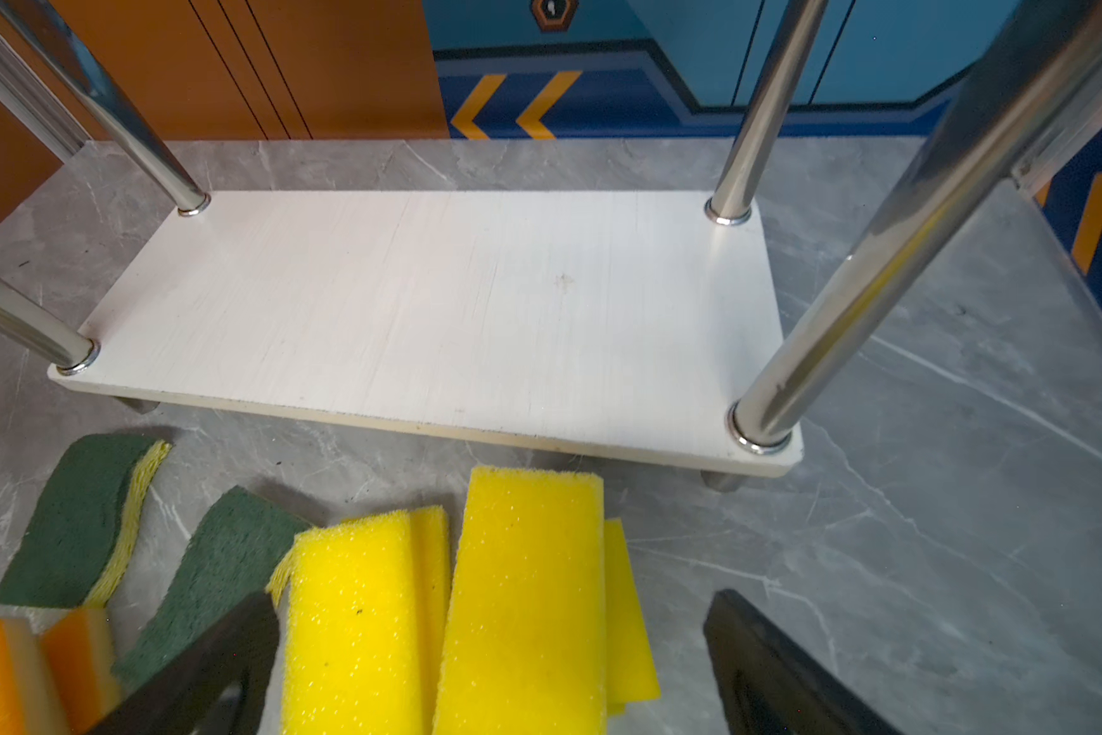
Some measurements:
Set the gripper width for the green sponge seen at [65, 569]: how wide is it? Round it. Don't use digits.
eight centimetres
What distance separates the chrome post seen at [103, 93] from the camera? Round it. Don't use digits.
thirty-one centimetres
Compare the depth of the coarse yellow rectangular foam sponge seen at [521, 695] and the green sponge seen at [65, 569]. Which is farther?
the green sponge
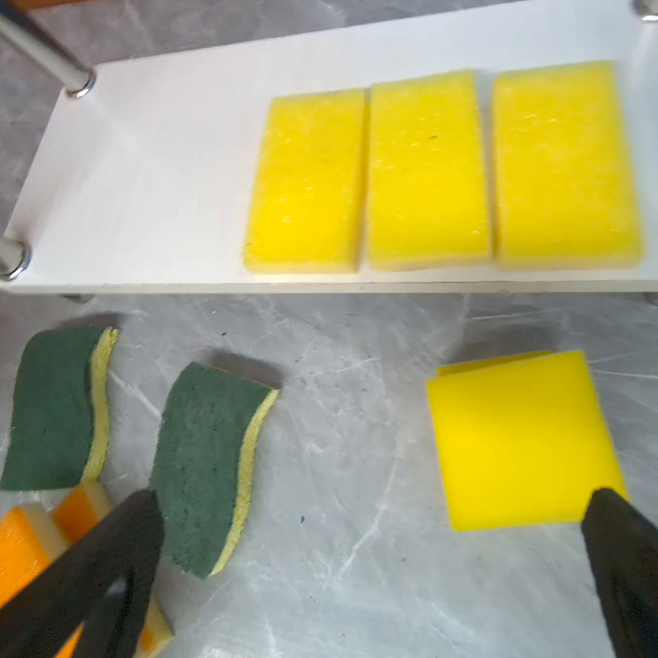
Set the gripper width for the green-topped sponge seen at [62, 406]: how wide is it? Round it. Don't use digits.
seven centimetres
What distance separates the coarse yellow rectangular foam sponge seen at [307, 196] from the camera? Round it. Don't use digits.
twenty-six centimetres
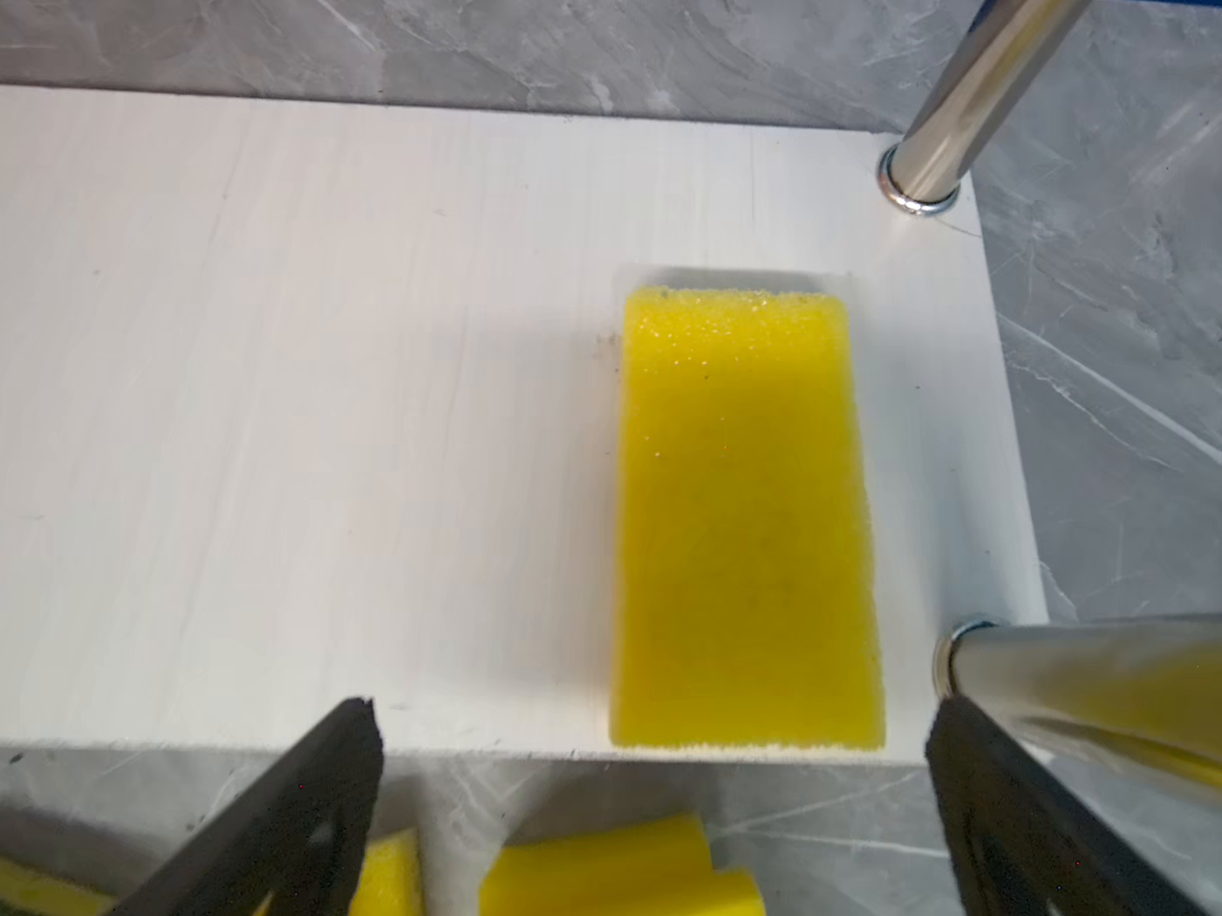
Set the gripper width for the yellow rectangular foam sponge seen at [748, 639]: how wide is it? Round it. Don't use digits.
seven centimetres
What distance separates the yellow rectangular foam sponge seen at [748, 639] from the camera? Round it. Don't use digits.
fifteen centimetres
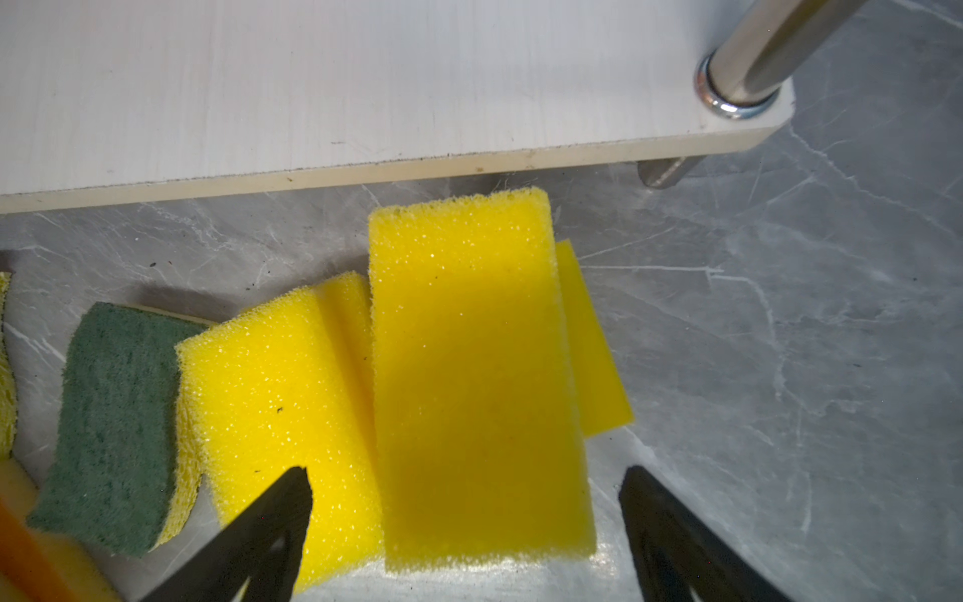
What distance separates the green sponge seen at [115, 500] from the camera? Round it. Don't use digits.
seventeen centimetres
